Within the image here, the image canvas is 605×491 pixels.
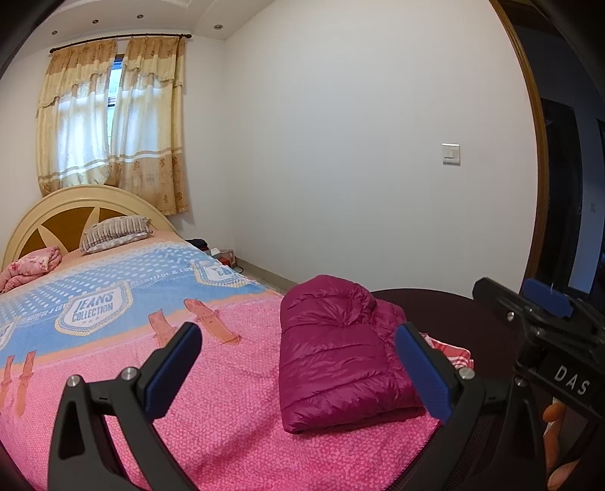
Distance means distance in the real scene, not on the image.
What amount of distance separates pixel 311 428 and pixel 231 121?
87.60 inches

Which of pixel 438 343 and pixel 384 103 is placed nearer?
pixel 438 343

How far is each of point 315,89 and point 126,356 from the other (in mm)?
1556

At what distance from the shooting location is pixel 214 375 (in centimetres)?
34.6

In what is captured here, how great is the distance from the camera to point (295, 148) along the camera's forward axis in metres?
1.413

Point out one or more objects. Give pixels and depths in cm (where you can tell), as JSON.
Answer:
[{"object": "bundled pink blanket", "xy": [30, 266]}, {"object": "beige curtains", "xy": [117, 122], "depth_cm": 123.3}, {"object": "striped pillow", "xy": [114, 232], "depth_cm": 125.0}, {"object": "red-and-white striped cloth", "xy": [452, 353]}, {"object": "pink bedspread", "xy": [235, 427], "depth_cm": 25.3}, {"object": "cream arched headboard", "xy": [76, 204]}]

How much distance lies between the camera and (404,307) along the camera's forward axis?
0.537m

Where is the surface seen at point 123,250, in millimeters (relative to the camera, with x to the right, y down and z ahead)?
(-1048, -53, 1131)

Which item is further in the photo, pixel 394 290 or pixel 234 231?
pixel 234 231

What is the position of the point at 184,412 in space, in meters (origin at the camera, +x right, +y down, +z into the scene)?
(-0.167, 0.229, 0.265)

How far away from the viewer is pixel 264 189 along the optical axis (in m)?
1.739

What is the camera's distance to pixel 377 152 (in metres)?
1.038

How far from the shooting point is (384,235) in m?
1.155

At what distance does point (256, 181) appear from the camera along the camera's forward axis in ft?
5.811

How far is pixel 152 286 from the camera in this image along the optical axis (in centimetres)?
68.5

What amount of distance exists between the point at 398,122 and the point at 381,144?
0.150 meters

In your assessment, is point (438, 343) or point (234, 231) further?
point (234, 231)

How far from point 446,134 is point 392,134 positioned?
10.94 inches
